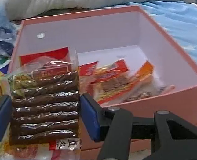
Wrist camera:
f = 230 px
In this image, the depth of the pink box seen at (175, 52) is roughly 16.1 inches.
In this image, the depth of the surface at (168, 7) is roughly 32.8 inches.
In this image, the depth of the surface at (157, 89) is roughly 16.7 inches.
In this image, the depth of the surface at (69, 80) is roughly 5.9 inches.
In this image, the depth of the surface at (144, 16) is roughly 21.1 inches.
